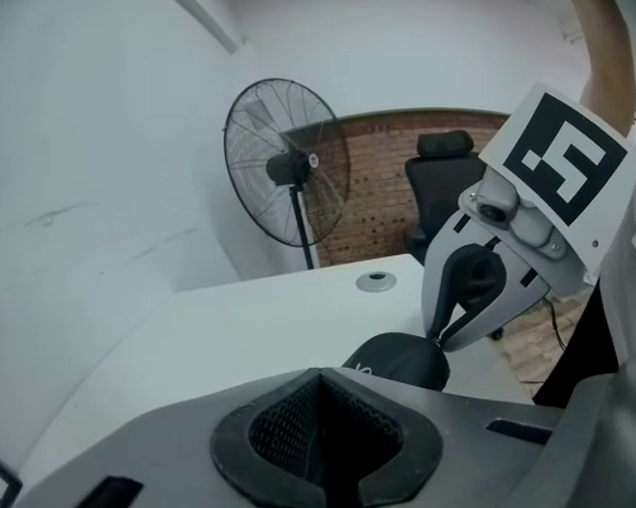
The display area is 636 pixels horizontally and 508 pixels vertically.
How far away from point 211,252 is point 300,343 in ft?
1.907

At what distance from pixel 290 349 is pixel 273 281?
0.202 metres

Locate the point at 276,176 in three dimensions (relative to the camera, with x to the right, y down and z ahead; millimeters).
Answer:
(-198, -376, 884)

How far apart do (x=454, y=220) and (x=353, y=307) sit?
170 millimetres

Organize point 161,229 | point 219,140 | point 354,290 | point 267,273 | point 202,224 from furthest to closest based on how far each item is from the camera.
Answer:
point 267,273 → point 219,140 → point 202,224 → point 161,229 → point 354,290

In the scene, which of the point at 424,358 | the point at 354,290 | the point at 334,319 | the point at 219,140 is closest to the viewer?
the point at 424,358

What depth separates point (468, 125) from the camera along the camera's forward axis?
1.342 meters

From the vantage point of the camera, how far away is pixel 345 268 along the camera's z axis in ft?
1.237

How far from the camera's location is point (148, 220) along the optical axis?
403mm

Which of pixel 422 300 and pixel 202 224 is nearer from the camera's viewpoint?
pixel 422 300

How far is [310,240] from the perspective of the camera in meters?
1.040

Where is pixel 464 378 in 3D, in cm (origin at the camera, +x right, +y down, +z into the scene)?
(13.1, 10.6, 12.3)

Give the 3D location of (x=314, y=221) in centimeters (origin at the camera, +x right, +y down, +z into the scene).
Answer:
(-2.1, -18.5, 109.1)

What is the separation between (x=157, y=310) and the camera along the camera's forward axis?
0.365 metres

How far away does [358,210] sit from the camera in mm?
1692

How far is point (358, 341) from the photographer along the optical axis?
199 millimetres

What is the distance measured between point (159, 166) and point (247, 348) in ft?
1.948

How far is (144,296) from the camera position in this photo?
35.3cm

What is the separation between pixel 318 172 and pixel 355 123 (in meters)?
0.935

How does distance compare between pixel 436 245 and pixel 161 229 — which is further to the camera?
pixel 161 229

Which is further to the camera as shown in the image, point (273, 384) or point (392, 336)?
point (392, 336)

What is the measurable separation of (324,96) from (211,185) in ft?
3.706

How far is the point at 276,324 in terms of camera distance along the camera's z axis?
25.8 cm
